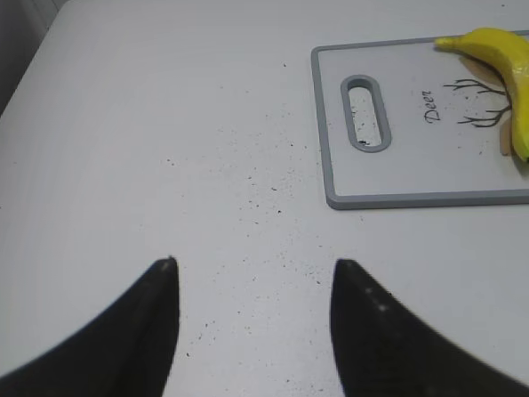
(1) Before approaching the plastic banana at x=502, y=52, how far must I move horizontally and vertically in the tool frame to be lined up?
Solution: 25 centimetres right, 3 centimetres up.
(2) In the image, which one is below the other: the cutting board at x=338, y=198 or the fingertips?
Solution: The fingertips.
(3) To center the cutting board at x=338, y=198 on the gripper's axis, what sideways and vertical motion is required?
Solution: 8 centimetres right, 8 centimetres down.
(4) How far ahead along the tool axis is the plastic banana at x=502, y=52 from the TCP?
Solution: 35 centimetres.
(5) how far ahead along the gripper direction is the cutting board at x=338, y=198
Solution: 25 centimetres.
